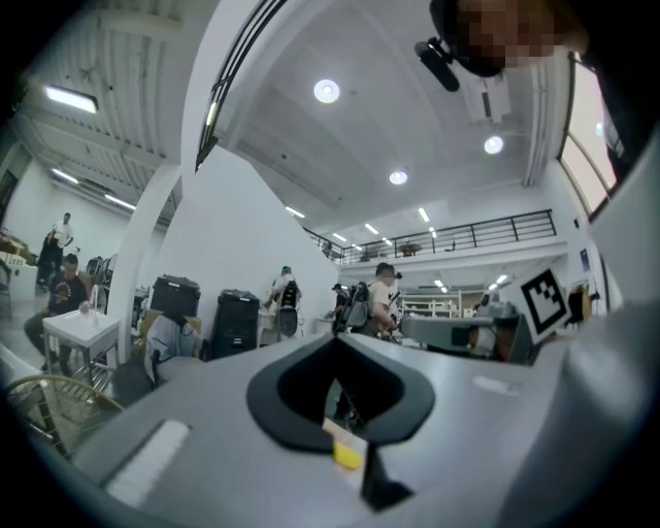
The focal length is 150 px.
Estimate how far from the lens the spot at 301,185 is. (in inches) 246.5 inches
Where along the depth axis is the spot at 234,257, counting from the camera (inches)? 97.2 inches
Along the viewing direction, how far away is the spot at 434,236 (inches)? 192.1 inches
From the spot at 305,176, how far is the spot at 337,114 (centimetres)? 278.0 centimetres
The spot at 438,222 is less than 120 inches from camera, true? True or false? false
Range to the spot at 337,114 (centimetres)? 350.9 centimetres
